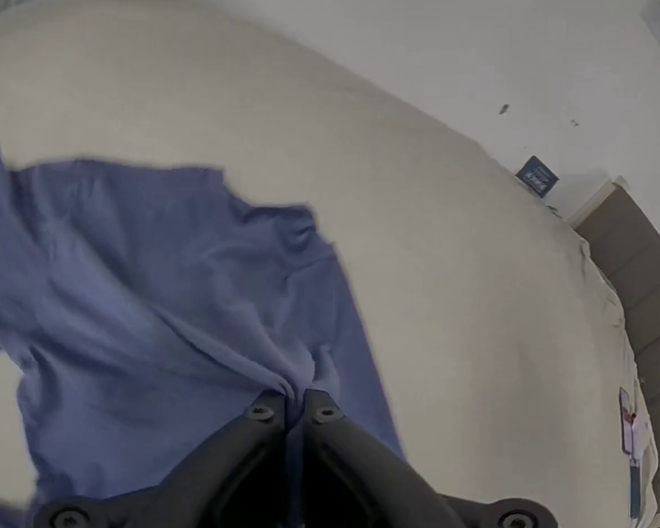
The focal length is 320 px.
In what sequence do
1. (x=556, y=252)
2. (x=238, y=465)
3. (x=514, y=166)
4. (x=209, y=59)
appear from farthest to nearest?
(x=514, y=166), (x=556, y=252), (x=209, y=59), (x=238, y=465)

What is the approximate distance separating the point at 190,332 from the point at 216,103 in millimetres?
347

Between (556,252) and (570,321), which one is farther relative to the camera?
(556,252)

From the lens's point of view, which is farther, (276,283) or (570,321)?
(570,321)

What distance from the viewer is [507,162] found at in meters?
1.08

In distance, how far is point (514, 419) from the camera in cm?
32.6

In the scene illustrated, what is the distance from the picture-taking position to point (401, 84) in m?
0.95

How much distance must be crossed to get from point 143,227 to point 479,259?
47.1 centimetres

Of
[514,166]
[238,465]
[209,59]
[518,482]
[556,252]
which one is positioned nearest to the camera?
[238,465]

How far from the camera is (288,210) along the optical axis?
1.061 feet

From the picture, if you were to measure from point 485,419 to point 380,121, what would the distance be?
0.59 m

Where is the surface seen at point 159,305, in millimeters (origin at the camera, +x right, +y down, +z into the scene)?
(-121, 31, 205)

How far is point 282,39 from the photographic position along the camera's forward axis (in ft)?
2.55

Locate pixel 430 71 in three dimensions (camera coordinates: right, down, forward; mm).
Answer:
(349, -635, 903)

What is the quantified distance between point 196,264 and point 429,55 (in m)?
1.02

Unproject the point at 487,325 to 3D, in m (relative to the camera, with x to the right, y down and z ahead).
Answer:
(0.215, 0.083, 0.396)

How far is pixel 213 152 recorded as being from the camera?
0.33m

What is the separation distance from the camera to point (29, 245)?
0.17 metres

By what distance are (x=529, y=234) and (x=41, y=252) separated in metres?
0.90

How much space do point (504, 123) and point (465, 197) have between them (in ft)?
2.07

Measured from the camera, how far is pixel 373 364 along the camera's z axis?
27.4 centimetres

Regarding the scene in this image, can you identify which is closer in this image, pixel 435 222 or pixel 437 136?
pixel 435 222

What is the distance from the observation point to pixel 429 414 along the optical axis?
10.79 inches
